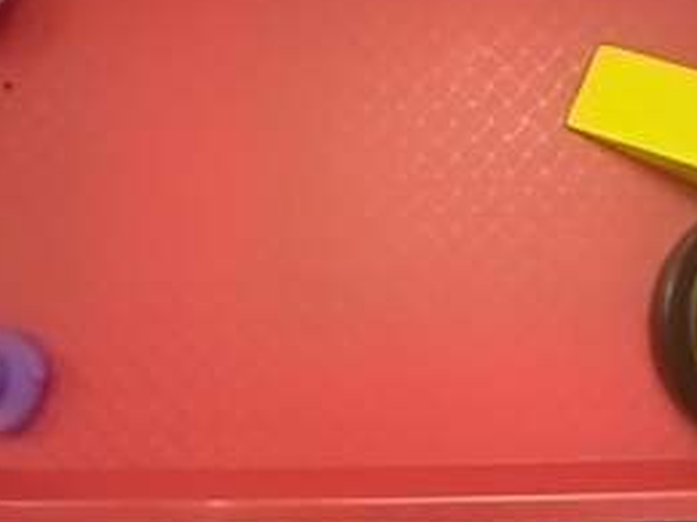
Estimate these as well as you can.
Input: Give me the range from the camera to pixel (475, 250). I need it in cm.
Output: 28.9
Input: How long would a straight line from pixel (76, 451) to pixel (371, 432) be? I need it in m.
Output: 0.097
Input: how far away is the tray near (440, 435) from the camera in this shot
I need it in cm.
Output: 28.4
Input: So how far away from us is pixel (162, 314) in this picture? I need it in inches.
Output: 11.7
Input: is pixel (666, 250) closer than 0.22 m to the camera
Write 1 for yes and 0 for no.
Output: 0
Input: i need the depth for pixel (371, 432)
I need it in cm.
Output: 28.6
